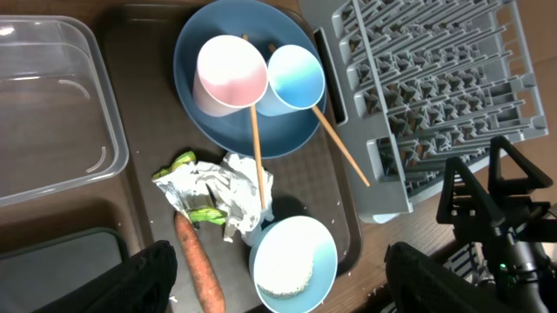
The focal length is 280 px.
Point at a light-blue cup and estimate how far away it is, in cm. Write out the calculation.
Position in the image: (294, 92)
Endpoints: (286, 113), (303, 48)
Apparent span = √((303 - 286)² + (113 - 48)²) = 67 px
Physical span ≈ 8.1 cm
Depth = focal length · physical span / apparent span = 280 · 8.1 / 67 = 33.9 cm
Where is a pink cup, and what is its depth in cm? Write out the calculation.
Position in the image: (231, 83)
Endpoints: (195, 75), (266, 75)
Apparent span = 266 - 195 = 71 px
Physical span ≈ 7.6 cm
Depth = focal length · physical span / apparent span = 280 · 7.6 / 71 = 30.0 cm
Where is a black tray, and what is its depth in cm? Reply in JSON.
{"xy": [137, 29], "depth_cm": 33.3}
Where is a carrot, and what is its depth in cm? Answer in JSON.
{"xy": [207, 287], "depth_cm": 31.6}
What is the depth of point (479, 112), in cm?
62.1
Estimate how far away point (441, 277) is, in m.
0.070
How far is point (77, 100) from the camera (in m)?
0.298
